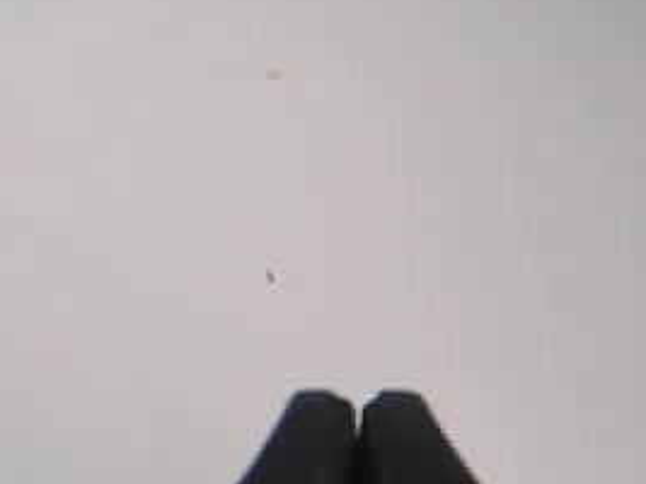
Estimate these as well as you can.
When you look at this picture and think about how far things are from the camera, which would you say is nearer, the point at column 52, row 165 or the point at column 506, row 473?
=> The point at column 506, row 473.
From this vantage point, how far off is the point at column 407, row 122? Answer in cm. Roughly is fine.
=> 51cm.
Which has the larger distance to the camera, the point at column 613, row 281 or the point at column 601, row 59?
=> The point at column 601, row 59.
For this image, determine the depth of the point at column 569, row 42. Answer in cm. Roughly is fine.
=> 58cm.
Estimate the distance from the camera to the point at column 83, row 141. Answer in cm. Roughly is fine.
=> 48cm.
How far is the point at column 52, row 165 to the point at column 83, row 141? Answer in cm. Roughly is fine.
=> 2cm.
